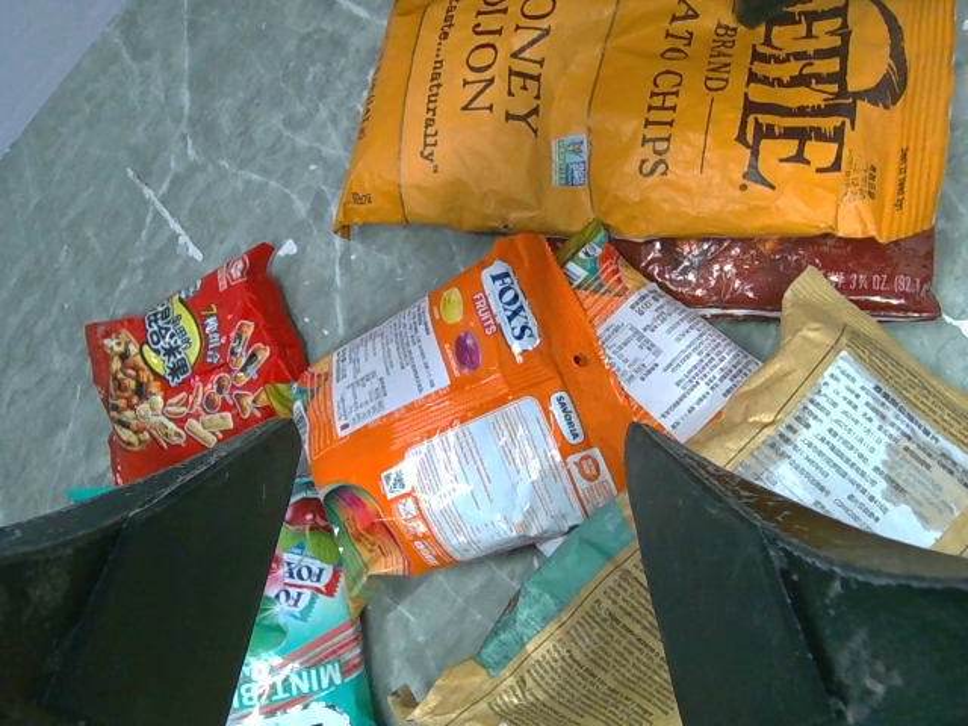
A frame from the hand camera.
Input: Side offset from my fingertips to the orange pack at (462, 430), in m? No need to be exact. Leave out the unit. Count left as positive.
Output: 0.01
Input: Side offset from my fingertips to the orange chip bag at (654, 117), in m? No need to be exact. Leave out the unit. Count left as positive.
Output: -0.07
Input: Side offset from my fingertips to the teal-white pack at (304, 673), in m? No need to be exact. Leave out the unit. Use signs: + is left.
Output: 0.08
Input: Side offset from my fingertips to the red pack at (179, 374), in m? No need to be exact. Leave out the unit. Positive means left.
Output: 0.17
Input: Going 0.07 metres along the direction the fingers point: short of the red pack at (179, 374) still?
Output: Yes
